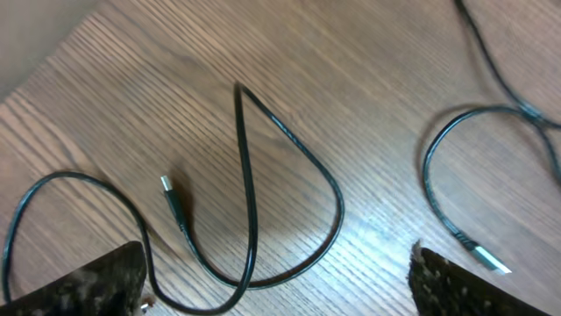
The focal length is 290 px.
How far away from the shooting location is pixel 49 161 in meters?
0.240

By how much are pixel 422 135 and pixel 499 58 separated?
3.82 inches

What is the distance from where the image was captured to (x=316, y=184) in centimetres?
23.8

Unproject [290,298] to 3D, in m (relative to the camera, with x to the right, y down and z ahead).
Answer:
(0.008, 0.114, 0.232)

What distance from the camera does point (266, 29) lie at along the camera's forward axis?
0.247 metres

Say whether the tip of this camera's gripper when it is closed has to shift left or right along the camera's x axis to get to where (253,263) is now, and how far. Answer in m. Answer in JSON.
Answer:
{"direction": "left", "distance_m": 0.022}

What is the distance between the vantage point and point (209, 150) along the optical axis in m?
0.241

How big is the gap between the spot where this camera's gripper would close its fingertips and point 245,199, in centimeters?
14.5

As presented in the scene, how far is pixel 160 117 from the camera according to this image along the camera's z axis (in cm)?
24.3

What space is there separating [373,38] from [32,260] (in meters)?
0.344

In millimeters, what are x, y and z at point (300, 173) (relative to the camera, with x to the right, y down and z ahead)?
(16, 12, 239)

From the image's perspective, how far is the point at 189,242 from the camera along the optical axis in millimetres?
231

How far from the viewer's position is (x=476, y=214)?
0.236 meters

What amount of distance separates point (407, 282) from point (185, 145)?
8.53 inches

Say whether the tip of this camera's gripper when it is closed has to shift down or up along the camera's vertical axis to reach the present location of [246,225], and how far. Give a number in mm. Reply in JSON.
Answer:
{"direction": "down", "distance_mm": 21}

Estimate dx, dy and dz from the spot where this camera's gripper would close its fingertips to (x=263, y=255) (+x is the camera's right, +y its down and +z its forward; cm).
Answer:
(-1.4, 4.6, 13.9)

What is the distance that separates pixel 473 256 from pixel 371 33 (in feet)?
0.679

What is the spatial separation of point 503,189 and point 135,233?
0.311 meters

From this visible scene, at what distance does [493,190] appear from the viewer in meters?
0.238

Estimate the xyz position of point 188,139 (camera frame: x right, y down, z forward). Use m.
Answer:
(-0.078, -0.017, 0.241)

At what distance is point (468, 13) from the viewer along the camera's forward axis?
0.812ft

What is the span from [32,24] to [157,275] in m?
0.244
